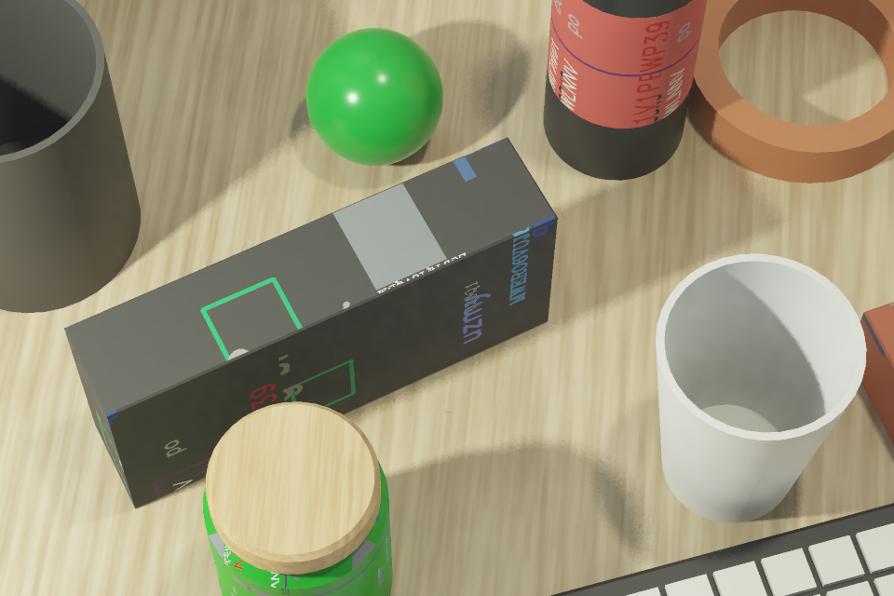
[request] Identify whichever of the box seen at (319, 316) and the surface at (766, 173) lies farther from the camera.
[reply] The surface at (766, 173).
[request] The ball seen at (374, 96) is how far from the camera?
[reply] ~87.4 cm.
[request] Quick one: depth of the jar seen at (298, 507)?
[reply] ~74.0 cm.
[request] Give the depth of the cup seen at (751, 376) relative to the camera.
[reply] ~84.4 cm.
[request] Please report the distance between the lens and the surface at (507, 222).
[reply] ~81.0 cm.
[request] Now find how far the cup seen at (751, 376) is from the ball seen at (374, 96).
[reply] ~18.6 cm.
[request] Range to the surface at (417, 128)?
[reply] ~88.6 cm.
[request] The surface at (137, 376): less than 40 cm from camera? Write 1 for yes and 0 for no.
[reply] 0
